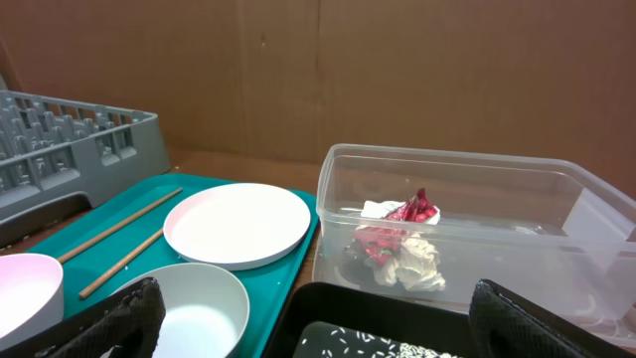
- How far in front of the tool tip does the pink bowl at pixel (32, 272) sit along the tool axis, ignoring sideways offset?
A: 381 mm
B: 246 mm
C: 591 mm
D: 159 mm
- D
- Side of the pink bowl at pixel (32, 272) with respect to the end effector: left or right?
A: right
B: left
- B
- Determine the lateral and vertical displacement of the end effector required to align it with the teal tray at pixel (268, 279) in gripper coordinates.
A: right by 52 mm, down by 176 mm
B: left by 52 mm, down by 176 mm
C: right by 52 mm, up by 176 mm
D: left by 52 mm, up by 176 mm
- B
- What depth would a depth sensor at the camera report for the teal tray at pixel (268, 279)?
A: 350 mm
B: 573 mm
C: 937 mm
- A
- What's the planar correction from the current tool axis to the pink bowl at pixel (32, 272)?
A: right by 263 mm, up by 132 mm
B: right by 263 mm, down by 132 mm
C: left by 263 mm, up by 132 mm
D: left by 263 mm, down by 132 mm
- D
